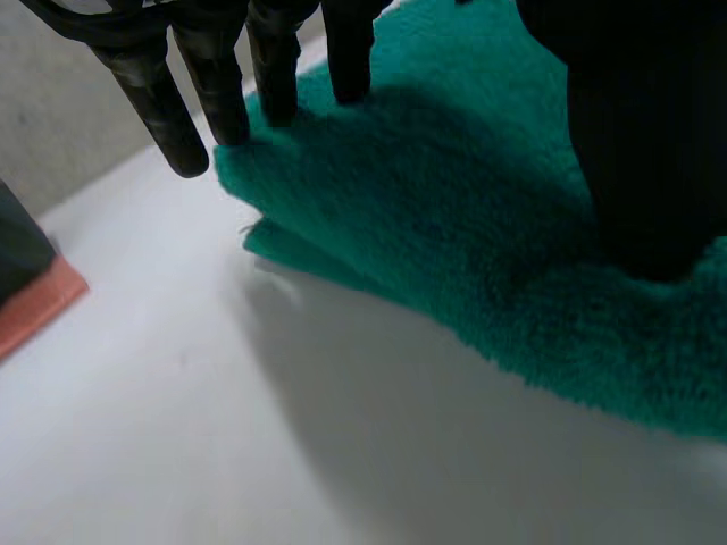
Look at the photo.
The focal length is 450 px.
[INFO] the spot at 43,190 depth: 0.572 metres.
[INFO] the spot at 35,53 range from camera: 0.519 metres.
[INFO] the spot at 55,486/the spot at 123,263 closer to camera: The spot at 55,486.
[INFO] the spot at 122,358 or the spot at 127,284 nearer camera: The spot at 122,358.
